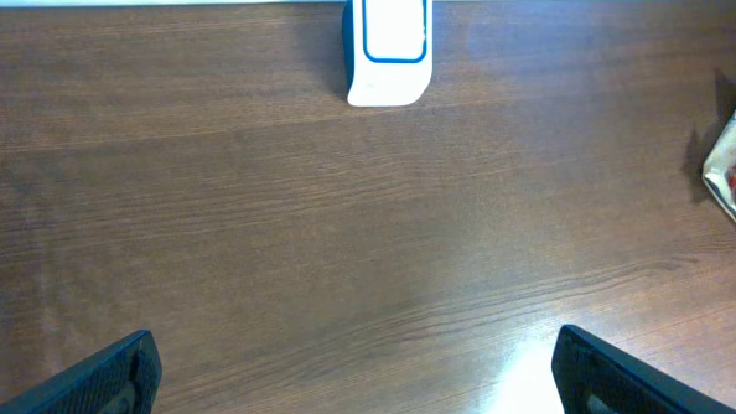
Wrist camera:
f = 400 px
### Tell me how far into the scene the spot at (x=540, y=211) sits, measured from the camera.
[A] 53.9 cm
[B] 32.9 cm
A

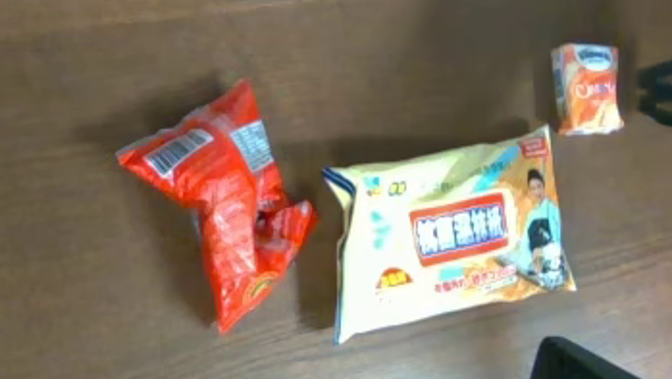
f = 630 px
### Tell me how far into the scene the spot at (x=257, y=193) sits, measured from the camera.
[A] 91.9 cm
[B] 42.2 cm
B

